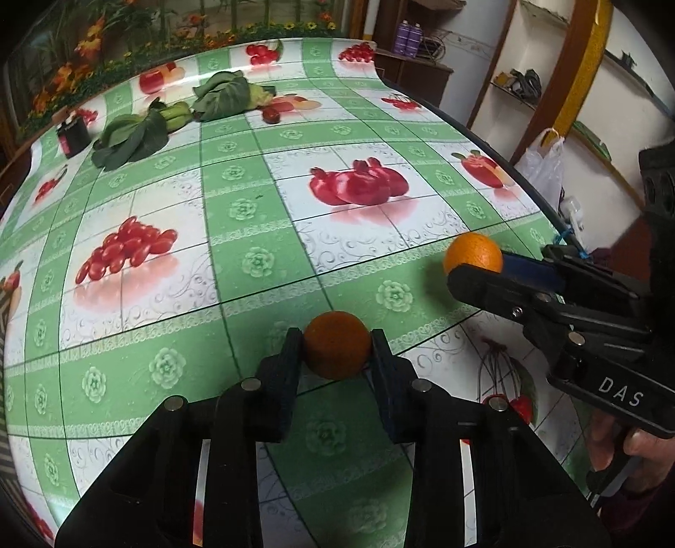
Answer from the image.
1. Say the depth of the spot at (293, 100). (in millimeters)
317 millimeters
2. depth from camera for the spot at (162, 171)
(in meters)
0.197 meters
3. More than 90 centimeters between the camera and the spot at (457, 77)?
yep
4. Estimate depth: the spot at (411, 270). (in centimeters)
16.7 centimeters
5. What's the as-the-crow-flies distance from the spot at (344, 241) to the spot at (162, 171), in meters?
0.191 meters
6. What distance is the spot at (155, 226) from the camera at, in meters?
0.160 meters
